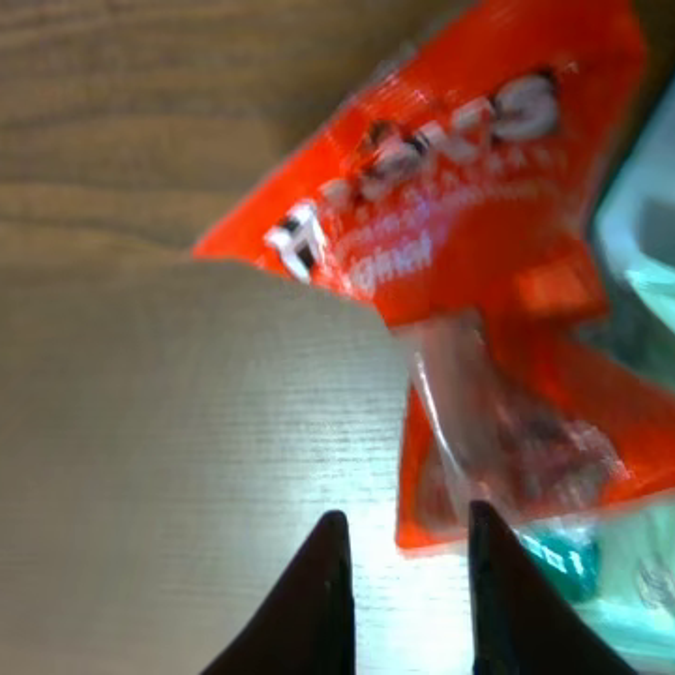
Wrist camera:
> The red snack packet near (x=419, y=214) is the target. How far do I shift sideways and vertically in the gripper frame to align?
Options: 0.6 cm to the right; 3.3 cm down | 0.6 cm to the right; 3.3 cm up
0.6 cm to the right; 3.3 cm up
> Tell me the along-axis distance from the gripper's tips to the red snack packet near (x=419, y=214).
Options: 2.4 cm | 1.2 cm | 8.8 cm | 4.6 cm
8.8 cm
